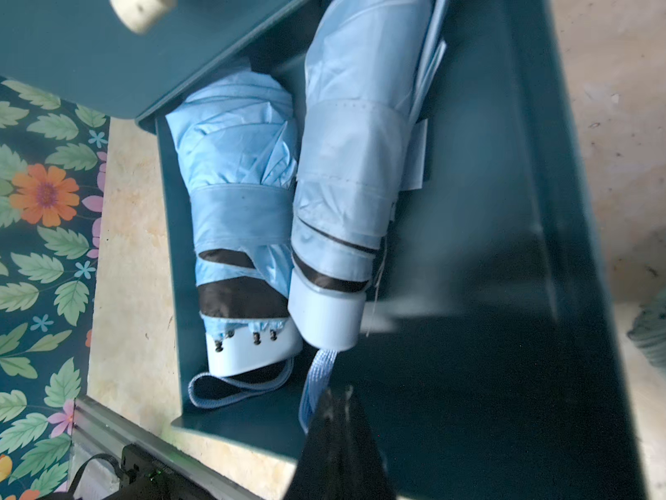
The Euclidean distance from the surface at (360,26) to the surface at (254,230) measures 9.7cm.
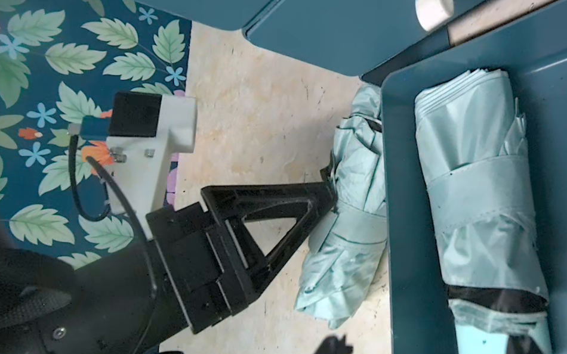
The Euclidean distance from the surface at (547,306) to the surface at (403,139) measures 12.0cm.
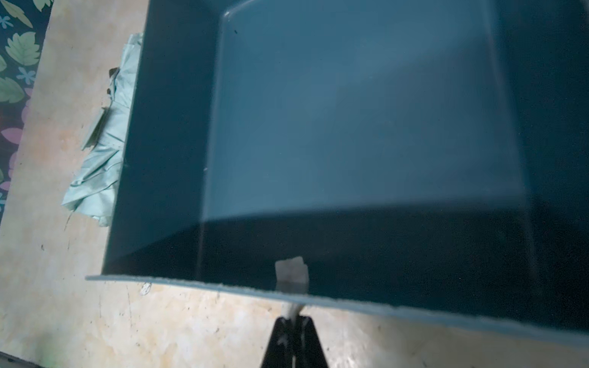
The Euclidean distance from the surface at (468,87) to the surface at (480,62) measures 1.1cm.
